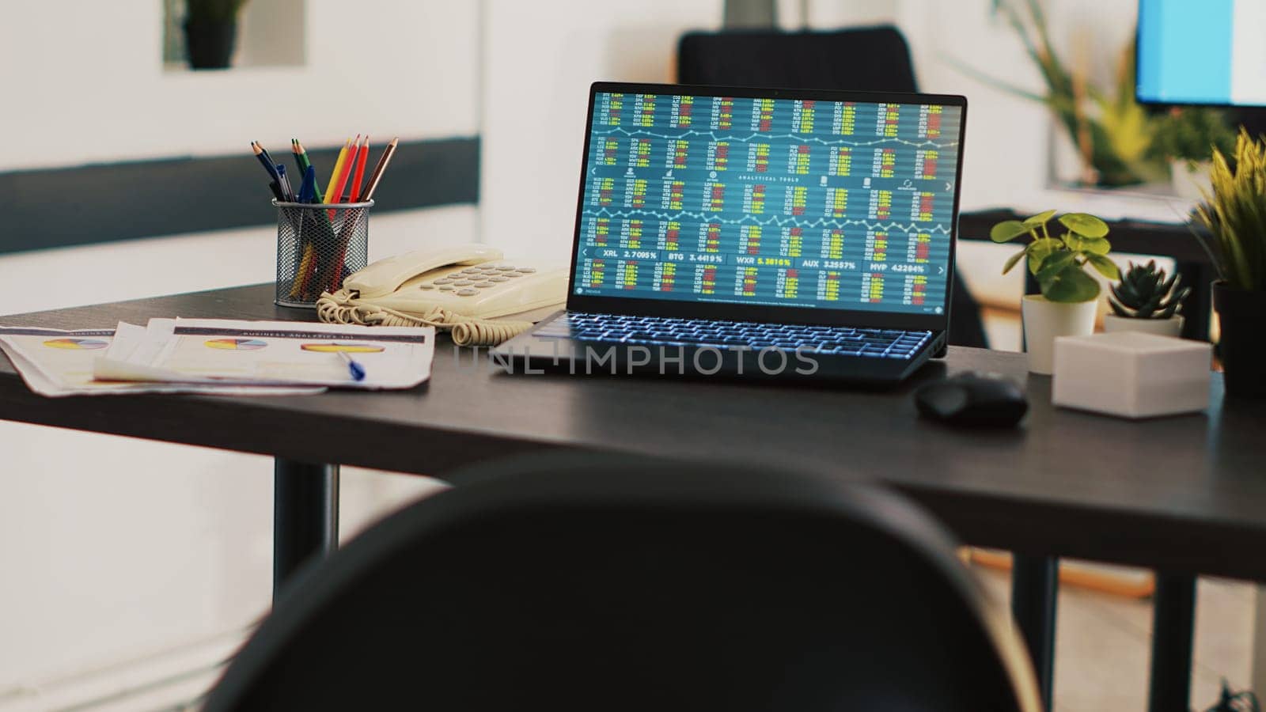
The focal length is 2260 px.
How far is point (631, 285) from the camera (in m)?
1.911
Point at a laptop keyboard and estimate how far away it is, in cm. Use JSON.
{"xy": [737, 335], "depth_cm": 181.4}
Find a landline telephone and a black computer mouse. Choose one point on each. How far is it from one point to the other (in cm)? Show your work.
Landline telephone: pixel (451, 293), depth ≈ 195.6 cm
Black computer mouse: pixel (972, 400), depth ≈ 159.0 cm
Offset across the image ≈ 40.6 cm
Depth offset = 195.6 - 159.0 = 36.6 cm
Straight-line distance = sqrt(offset across the image^2 + depth offset^2) = sqrt(40.6^2 + 36.6^2) = 54.7 cm
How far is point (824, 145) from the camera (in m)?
1.883
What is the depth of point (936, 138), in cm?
186.8
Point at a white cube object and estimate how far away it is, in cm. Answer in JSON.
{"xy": [1131, 374], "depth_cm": 161.9}
